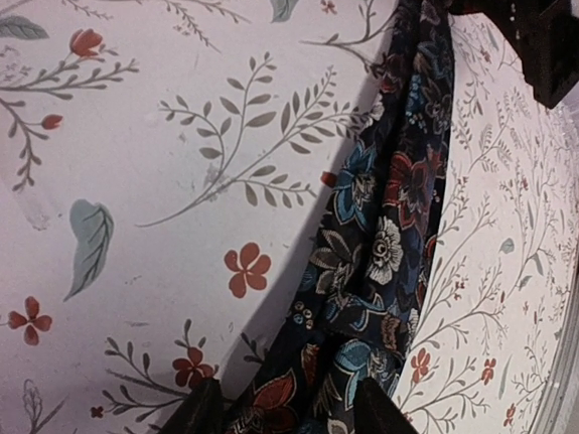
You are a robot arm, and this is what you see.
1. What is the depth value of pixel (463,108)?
19.8 centimetres
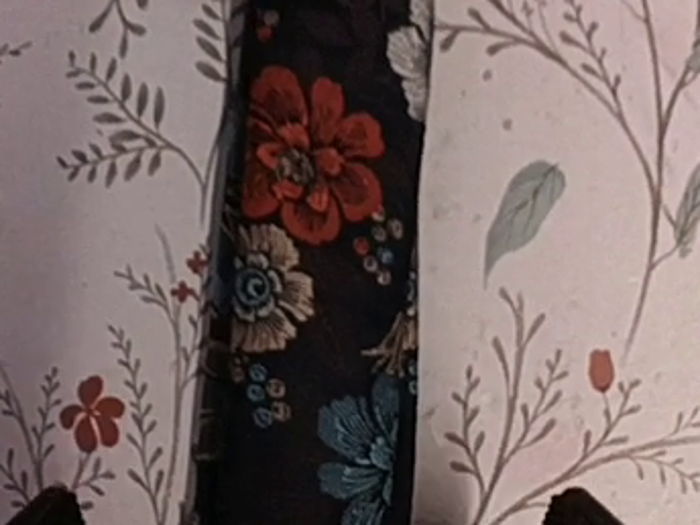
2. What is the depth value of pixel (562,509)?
9.3 centimetres
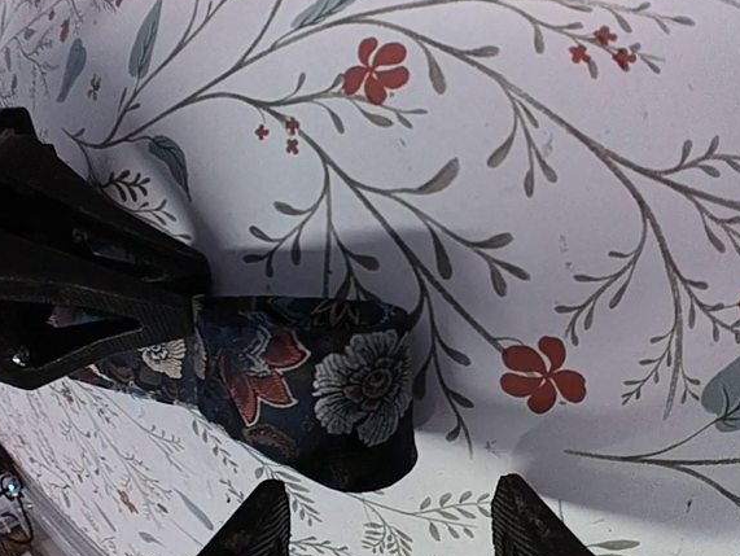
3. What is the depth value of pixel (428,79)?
8.5 centimetres
